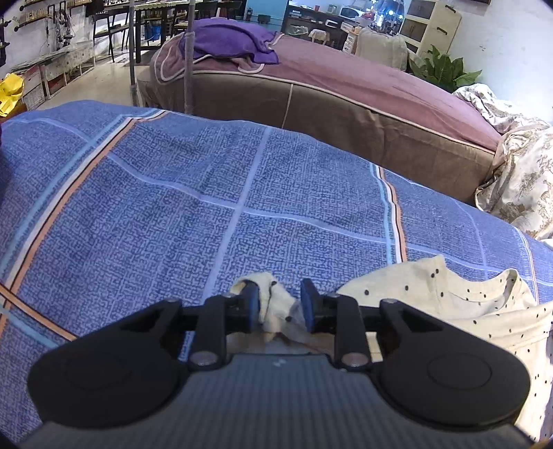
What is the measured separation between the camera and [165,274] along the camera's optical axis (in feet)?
0.573

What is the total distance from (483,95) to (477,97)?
0.046 m

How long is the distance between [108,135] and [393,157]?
2.275 feet

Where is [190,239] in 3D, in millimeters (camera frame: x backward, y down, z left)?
(-196, 13, 71)

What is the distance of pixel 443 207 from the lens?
29.8 centimetres

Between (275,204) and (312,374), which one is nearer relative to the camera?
(312,374)

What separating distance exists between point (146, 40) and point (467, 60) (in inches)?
141.63

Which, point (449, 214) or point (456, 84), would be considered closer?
point (449, 214)

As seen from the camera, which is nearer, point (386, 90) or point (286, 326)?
point (286, 326)

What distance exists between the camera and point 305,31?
340.6 centimetres

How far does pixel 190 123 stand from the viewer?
0.266m

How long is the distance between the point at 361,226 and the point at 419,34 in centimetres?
248.6

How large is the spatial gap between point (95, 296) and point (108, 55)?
372.8 cm

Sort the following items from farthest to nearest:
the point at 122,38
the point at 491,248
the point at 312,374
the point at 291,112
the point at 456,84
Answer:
the point at 122,38
the point at 456,84
the point at 291,112
the point at 491,248
the point at 312,374

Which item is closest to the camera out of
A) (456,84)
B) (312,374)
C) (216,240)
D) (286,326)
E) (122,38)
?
(312,374)

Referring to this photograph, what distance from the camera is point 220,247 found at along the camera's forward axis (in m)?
0.198

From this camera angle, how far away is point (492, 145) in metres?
0.687

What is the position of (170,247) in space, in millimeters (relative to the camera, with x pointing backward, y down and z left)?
(-188, 19, 85)

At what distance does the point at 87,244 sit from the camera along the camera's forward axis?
159 mm

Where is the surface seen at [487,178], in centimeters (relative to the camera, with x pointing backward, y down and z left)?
(-73.2, -17.2, -78.9)

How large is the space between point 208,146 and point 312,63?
21.32 inches

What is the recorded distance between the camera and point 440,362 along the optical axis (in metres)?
0.051

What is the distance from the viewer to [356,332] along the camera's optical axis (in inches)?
2.85
